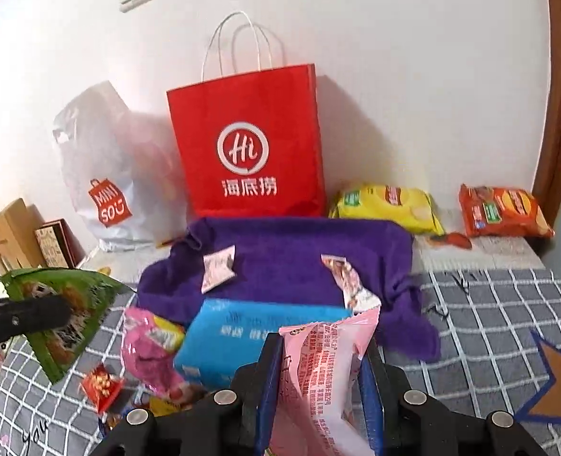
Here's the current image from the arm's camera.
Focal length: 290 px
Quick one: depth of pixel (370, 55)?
Pixel (370, 55) sits about 41.4 cm away.

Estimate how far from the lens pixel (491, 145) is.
43.9 cm, roughly.

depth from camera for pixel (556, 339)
I'd estimate 21.2 cm.

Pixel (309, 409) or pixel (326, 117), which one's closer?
Pixel (309, 409), I think.

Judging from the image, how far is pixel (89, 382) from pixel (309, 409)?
Somewhere around 29.9 cm.

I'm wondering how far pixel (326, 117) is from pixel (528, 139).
~40.5 cm

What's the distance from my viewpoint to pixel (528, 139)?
Maybe 40.5 cm.

